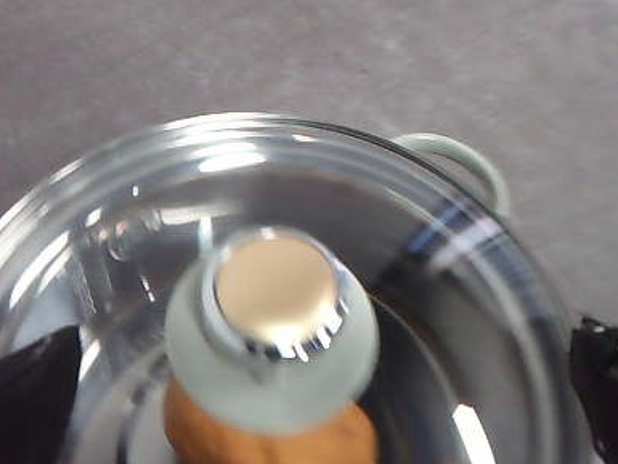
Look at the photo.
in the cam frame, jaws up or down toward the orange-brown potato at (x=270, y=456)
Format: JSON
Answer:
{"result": "down"}
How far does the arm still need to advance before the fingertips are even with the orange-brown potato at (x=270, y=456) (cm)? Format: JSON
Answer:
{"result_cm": 11.9}
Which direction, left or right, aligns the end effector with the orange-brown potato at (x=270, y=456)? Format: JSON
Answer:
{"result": "left"}
